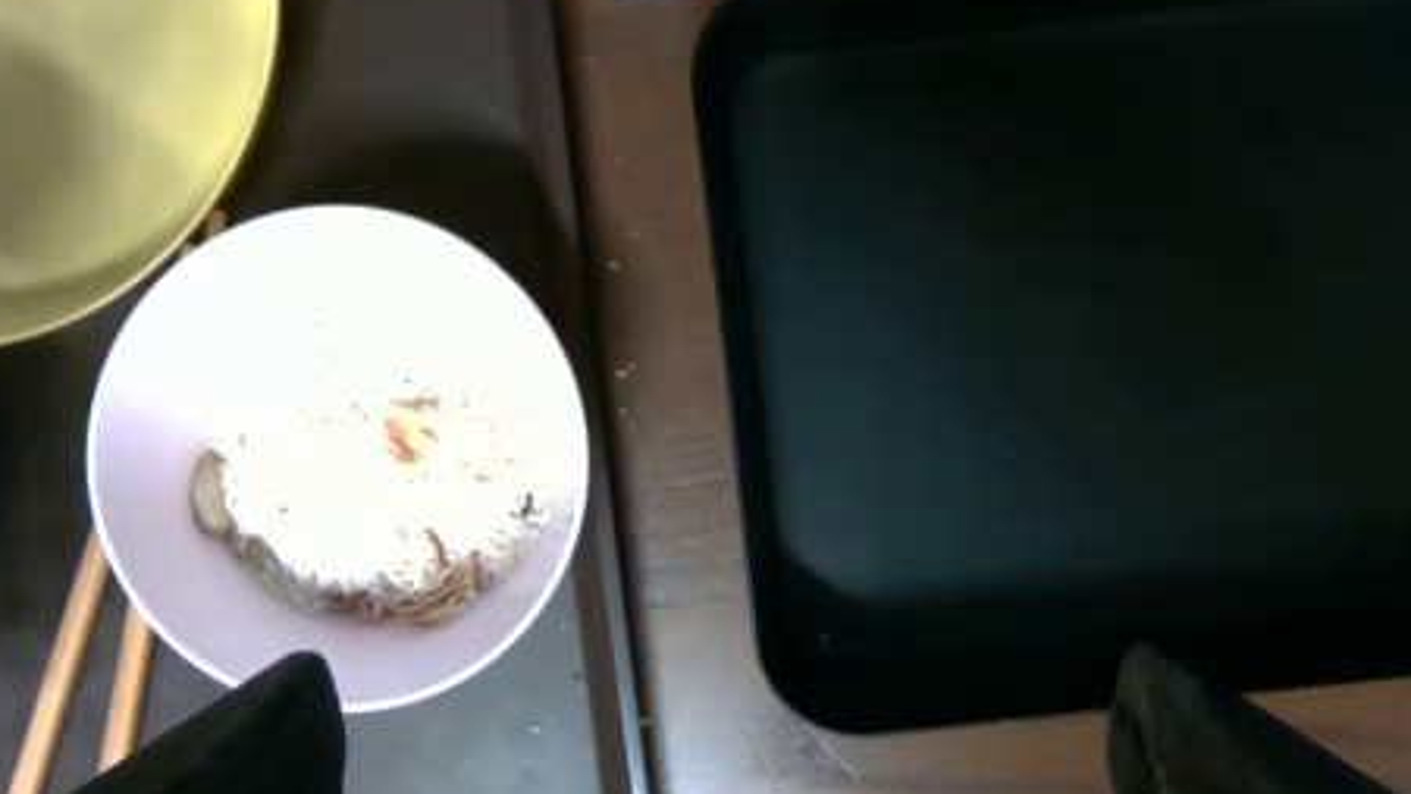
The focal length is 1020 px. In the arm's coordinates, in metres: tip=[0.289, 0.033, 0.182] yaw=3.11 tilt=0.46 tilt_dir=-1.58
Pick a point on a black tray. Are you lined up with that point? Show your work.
Black tray: pixel (1211, 224)
Where the gripper would land: (716, 511)
Error right in the picture ~ 0.137 m
Error up in the picture ~ 0.081 m
Picture right, in the arm's axes = (cos(yaw), sin(yaw)) = (cos(3.11), sin(3.11)) = (-1.000, 0.032)
Picture up, in the arm's axes = (-sin(yaw), cos(yaw)) = (-0.032, -1.000)
Move = error right * picture right + error up * picture up = 0.137 * (-1.000, 0.032) + 0.081 * (-0.032, -1.000) = (-0.140, -0.077) m
Goal = tip + move = (0.289, 0.033) + (-0.140, -0.077) = (0.149, -0.044) m
Length of the move = sqrt((-0.140)**2 + (-0.077)**2) = 0.160 m
Lined up (within 0.02 m)? 0.160 >= 0.02, so no
